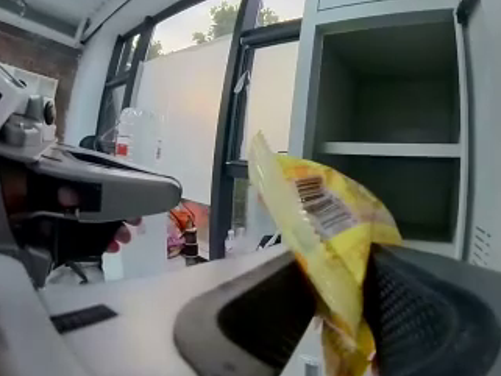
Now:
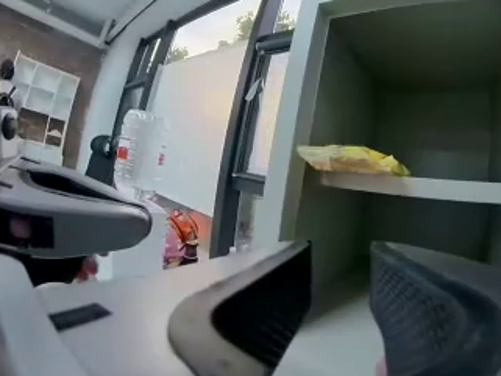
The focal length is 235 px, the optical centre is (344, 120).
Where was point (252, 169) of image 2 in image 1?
[243, 156]
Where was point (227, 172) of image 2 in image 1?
[220, 162]
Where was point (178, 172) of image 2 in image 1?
[175, 165]
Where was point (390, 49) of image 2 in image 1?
[367, 52]
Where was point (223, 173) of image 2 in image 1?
[218, 164]
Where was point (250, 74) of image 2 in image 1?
[236, 68]
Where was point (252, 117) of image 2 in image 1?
[240, 109]
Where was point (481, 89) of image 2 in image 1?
[441, 78]
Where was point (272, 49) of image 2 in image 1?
[256, 43]
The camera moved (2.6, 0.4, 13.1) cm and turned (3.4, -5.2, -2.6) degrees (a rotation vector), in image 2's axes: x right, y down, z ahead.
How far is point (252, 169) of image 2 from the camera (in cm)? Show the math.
Match in image 1: (243, 156)
Lens distortion: too large to triangulate
Estimated depth: about 126.3 cm
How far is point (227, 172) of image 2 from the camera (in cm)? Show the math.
Match in image 1: (220, 162)
Lens distortion: too large to triangulate
Estimated depth: about 122.2 cm
